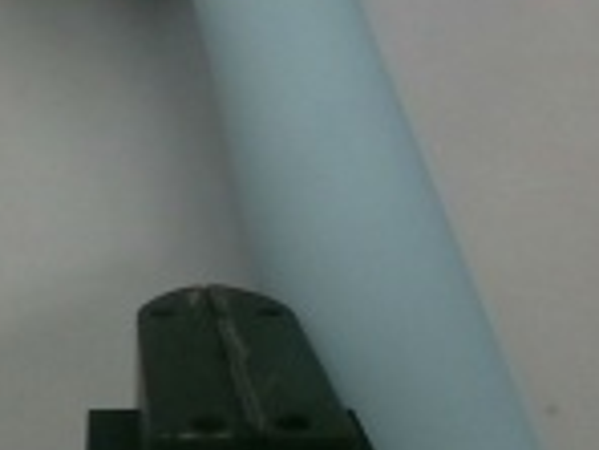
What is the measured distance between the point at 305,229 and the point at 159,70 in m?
0.05

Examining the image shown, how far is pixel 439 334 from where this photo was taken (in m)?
0.10

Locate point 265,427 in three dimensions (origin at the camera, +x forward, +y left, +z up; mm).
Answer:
(72, 3, -17)

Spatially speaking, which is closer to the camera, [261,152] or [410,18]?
[261,152]

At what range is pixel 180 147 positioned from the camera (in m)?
0.13

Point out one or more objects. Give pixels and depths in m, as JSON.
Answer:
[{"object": "handle", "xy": [374, 257], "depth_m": 0.101}]

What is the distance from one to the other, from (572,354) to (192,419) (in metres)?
0.08

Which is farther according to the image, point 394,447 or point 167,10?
point 167,10

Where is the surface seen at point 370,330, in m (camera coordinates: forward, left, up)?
(0.096, -0.007, -0.011)

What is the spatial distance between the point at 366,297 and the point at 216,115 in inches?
1.88

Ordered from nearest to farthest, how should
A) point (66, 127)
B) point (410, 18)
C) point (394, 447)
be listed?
point (394, 447), point (66, 127), point (410, 18)

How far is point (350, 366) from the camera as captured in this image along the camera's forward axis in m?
0.10

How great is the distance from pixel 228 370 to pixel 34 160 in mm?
57

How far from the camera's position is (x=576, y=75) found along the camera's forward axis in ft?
0.52

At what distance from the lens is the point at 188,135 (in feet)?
0.43

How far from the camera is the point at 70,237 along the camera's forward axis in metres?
0.12

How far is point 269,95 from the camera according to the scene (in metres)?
0.10

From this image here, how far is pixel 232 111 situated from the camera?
0.340 feet
